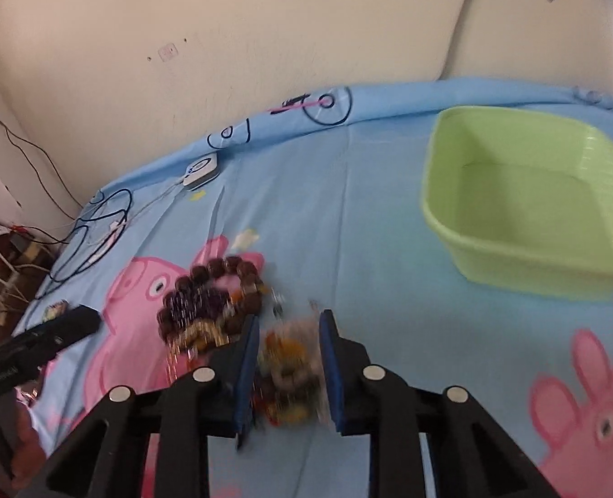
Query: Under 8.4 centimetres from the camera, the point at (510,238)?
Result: Nope
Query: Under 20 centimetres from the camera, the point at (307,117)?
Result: Nope
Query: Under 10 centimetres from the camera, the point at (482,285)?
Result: Nope
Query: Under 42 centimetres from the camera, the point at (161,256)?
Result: Yep
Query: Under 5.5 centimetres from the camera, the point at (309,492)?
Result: Nope
